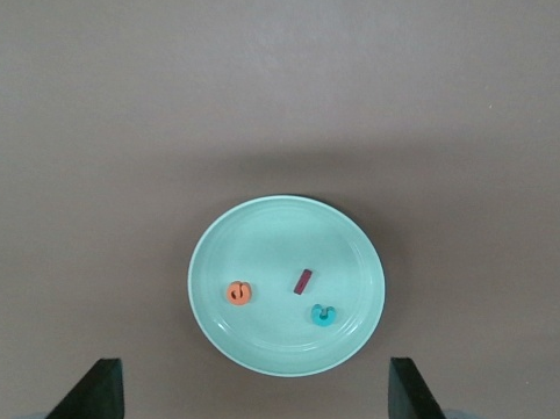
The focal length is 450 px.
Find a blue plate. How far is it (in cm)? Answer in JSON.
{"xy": [267, 239], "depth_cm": 46.1}
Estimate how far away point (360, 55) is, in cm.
41.8
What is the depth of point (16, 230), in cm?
48.0
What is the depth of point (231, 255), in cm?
46.8
